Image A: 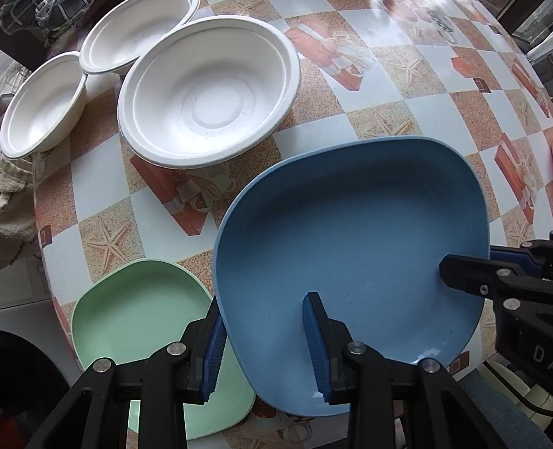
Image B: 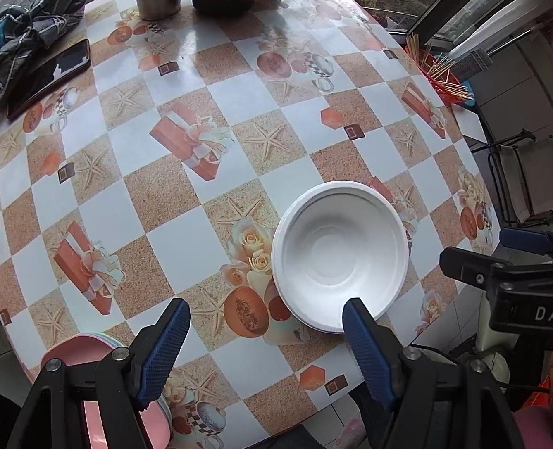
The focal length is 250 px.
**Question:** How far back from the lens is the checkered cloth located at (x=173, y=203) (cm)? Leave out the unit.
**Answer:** 23.4

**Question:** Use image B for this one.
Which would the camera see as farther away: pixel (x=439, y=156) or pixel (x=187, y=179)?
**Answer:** pixel (x=439, y=156)

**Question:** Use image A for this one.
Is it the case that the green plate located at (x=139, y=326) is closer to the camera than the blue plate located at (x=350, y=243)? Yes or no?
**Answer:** No

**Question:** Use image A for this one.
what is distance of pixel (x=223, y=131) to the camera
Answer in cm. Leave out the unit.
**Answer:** 18.7

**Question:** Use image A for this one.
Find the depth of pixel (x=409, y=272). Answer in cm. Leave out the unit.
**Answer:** 12.1

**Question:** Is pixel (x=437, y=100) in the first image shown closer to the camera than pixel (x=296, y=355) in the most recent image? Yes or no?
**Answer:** Yes

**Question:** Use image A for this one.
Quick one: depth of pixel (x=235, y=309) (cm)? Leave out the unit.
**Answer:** 10.4

